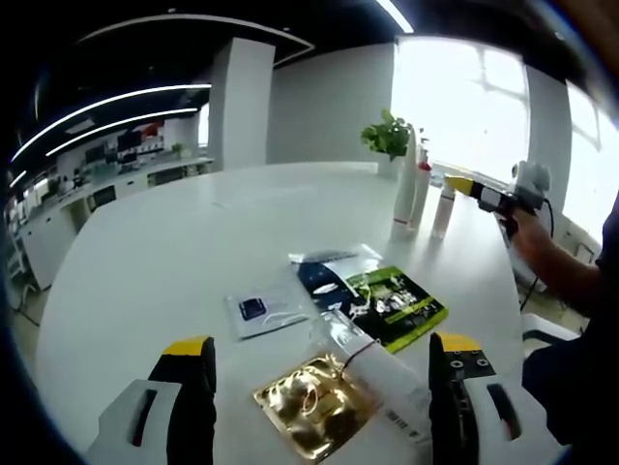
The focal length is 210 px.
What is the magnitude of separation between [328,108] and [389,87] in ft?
3.119

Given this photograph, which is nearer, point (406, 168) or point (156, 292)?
point (156, 292)

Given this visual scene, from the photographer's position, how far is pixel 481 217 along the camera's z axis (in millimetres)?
546

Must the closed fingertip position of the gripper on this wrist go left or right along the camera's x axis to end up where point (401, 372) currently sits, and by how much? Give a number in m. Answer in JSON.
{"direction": "right", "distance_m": 0.052}

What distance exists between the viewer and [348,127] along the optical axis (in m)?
2.463

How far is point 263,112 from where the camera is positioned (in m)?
2.531

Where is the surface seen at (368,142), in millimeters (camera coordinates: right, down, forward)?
(281, -560, 1035)

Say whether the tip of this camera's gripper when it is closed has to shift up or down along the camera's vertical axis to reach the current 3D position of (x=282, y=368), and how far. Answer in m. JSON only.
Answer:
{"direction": "down", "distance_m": 0.040}

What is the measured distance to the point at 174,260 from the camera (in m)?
0.227

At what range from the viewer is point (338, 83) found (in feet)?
7.466

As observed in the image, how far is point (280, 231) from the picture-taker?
32.4 cm

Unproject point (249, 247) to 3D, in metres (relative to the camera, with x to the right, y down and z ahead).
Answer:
(-0.097, 0.007, 0.272)

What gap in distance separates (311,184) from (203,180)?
433 mm

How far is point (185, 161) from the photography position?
218.1cm

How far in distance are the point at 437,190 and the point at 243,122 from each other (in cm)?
263.4

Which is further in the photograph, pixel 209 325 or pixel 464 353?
pixel 209 325

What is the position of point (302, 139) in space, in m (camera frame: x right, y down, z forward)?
(-0.262, -1.619, 2.920)

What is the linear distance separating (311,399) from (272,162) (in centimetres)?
366.5

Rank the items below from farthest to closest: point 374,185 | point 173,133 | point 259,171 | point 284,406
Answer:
point 173,133
point 259,171
point 374,185
point 284,406

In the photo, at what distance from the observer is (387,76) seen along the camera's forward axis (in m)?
1.869

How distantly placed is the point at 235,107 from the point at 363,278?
2984mm

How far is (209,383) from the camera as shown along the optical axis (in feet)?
0.209

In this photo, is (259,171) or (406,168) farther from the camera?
(259,171)

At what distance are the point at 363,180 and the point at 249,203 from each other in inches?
20.80

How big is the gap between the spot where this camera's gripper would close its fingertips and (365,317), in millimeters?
69

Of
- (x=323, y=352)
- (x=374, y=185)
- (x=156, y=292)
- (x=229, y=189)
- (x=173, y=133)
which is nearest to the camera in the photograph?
(x=323, y=352)

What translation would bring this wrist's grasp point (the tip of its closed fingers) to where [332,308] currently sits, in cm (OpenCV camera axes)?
(1.5, 1.0, 5.8)
